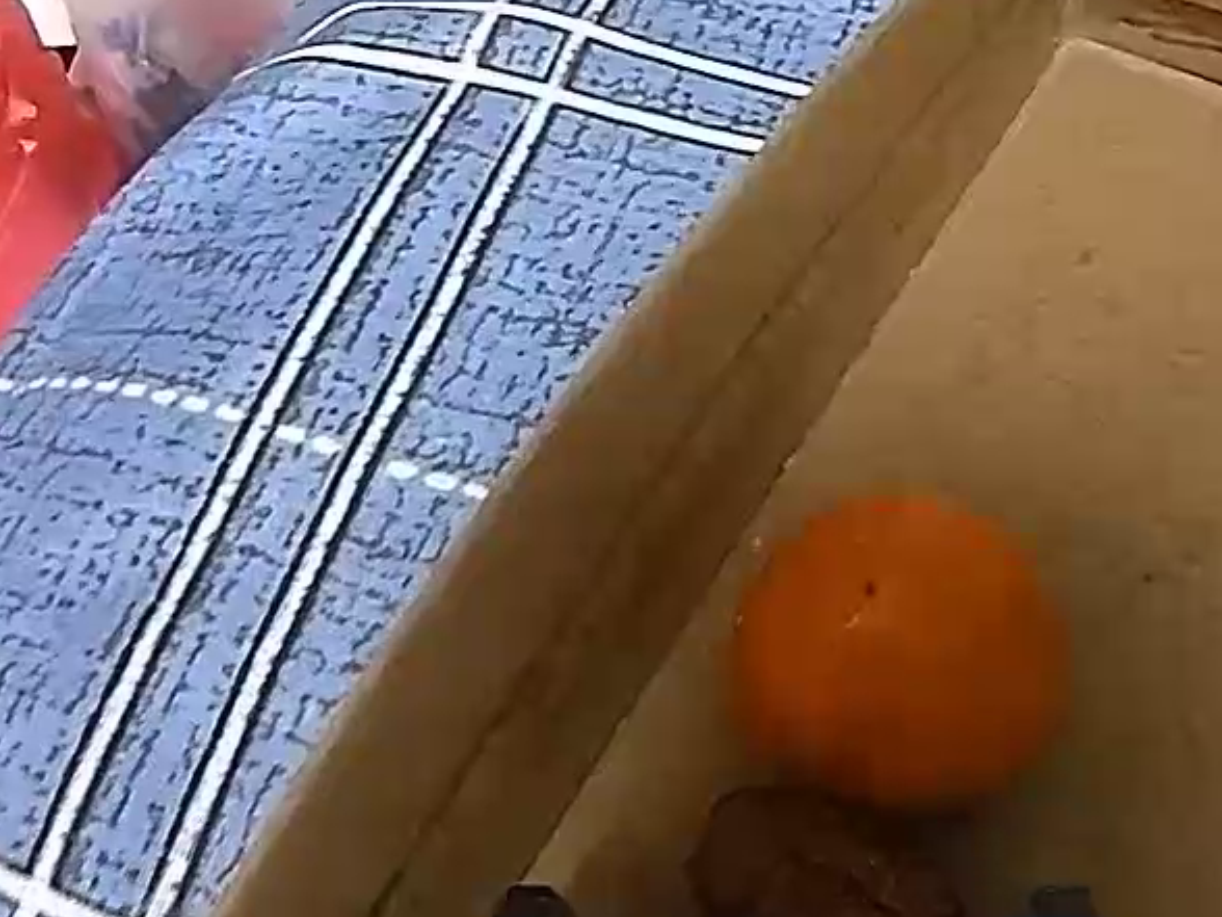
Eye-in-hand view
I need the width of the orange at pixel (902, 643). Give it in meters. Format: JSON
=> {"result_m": 0.034}
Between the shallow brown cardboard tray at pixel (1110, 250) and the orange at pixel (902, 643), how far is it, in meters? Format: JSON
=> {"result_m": 0.086}
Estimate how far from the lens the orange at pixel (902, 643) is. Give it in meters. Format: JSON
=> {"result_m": 0.122}
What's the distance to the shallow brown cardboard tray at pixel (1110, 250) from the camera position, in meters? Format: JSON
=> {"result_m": 0.178}
